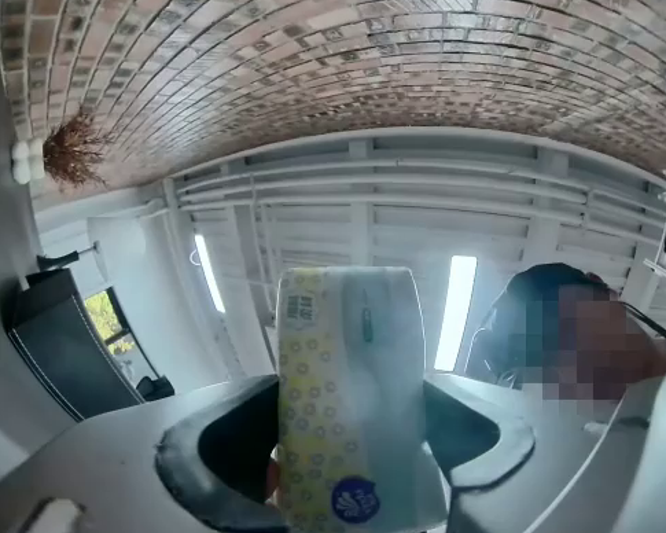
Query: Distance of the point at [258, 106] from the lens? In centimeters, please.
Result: roughly 71.3 cm
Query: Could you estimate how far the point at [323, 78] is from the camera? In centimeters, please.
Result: roughly 52.8 cm
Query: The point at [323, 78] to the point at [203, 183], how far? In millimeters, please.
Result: roughly 2259 mm
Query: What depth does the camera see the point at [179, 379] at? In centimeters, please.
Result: roughly 308.0 cm
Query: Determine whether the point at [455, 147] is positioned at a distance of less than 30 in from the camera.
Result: no
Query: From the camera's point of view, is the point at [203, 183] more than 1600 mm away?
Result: yes
